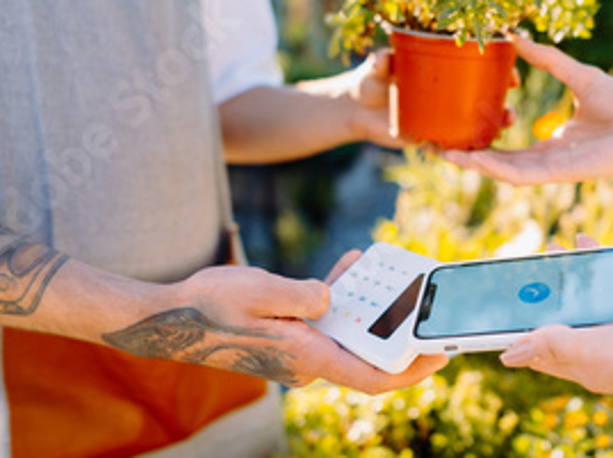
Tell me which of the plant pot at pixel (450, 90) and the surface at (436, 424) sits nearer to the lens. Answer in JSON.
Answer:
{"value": "plant pot at pixel (450, 90)"}
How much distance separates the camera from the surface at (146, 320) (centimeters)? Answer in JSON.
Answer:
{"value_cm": 54.4}
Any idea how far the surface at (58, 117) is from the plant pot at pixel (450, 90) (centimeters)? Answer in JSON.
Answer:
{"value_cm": 23.8}
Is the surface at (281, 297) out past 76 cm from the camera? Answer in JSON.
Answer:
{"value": false}
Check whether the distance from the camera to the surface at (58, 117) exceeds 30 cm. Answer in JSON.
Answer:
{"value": true}
